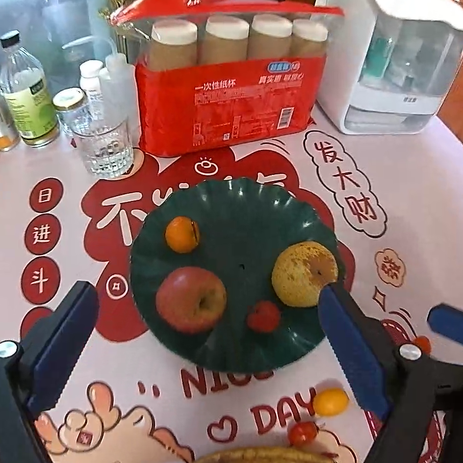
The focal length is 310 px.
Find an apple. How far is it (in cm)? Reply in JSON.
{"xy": [190, 299], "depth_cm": 27.1}
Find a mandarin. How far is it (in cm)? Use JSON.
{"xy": [182, 234], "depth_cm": 34.0}
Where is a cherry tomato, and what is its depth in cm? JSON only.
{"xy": [302, 433], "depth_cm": 22.6}
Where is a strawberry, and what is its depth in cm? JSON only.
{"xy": [263, 316], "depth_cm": 29.1}
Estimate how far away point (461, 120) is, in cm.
148.9
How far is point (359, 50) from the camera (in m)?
0.387
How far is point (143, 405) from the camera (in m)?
0.258
